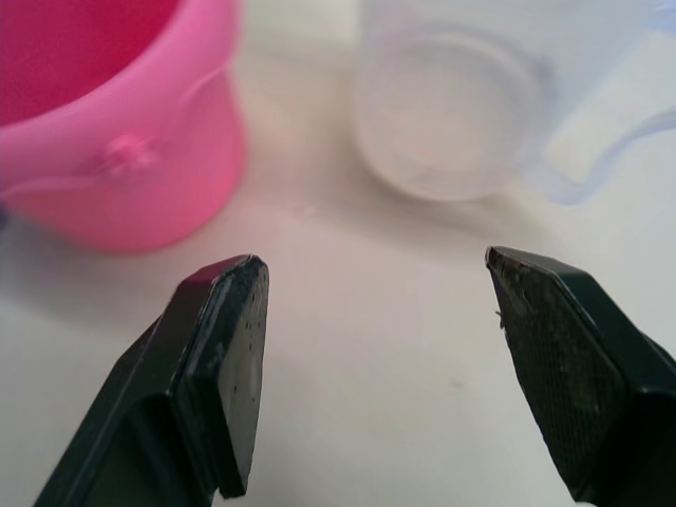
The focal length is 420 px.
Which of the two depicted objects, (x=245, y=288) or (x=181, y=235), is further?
(x=181, y=235)

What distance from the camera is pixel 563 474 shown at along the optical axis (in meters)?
0.068

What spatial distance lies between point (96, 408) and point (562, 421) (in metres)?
0.073

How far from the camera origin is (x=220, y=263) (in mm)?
81

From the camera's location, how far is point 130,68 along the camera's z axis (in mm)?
104

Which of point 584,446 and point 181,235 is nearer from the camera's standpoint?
point 584,446

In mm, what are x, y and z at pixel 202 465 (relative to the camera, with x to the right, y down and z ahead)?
(-20, 32, 61)

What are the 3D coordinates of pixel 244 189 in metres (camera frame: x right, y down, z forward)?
(-0.041, -0.026, 0.181)

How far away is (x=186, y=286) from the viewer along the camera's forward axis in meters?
0.070

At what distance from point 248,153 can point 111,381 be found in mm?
141

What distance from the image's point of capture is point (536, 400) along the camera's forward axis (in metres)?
0.076

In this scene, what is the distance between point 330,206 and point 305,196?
1.1 centimetres

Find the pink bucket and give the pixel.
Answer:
(99, 117)

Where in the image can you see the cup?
[455, 110]

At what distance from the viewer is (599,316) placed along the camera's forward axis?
0.207 feet

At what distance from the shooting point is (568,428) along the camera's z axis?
6.6 centimetres

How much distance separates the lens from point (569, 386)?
6.6 cm
